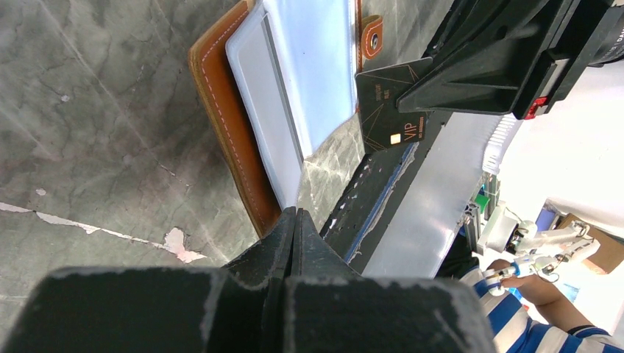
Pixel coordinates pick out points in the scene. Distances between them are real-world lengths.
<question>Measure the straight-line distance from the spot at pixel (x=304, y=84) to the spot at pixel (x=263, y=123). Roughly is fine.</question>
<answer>6 centimetres</answer>
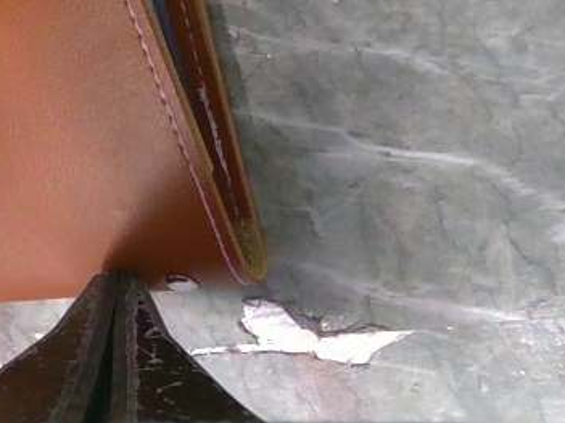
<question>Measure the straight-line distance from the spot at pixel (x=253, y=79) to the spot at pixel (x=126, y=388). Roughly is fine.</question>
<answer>7 centimetres</answer>
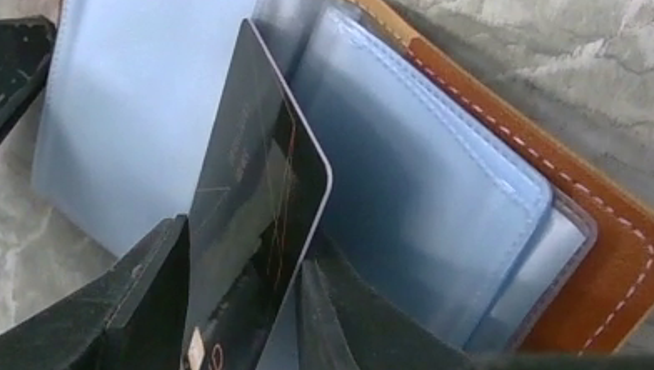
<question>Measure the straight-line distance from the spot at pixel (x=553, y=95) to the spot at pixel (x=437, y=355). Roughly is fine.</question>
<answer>7 centimetres</answer>
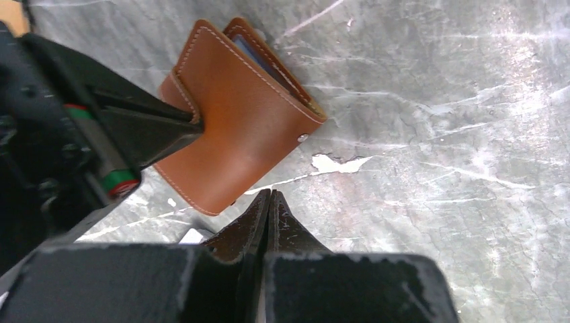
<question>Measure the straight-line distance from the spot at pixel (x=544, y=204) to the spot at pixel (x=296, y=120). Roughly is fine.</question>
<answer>14 centimetres</answer>
